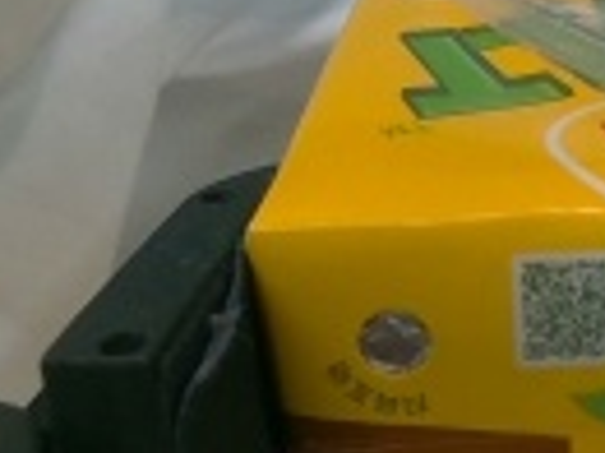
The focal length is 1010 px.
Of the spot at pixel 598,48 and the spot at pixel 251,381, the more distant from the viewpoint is the spot at pixel 598,48.
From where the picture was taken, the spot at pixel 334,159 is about 3.3 in away.
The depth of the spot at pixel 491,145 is 3.2 in.
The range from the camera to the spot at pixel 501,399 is 3.0 in.
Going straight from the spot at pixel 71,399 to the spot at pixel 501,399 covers 1.2 in.
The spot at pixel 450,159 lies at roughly 3.2 in from the camera.
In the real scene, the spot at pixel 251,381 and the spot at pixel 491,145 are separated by 1.1 in, point to point.
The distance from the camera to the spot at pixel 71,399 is 2.7 in.
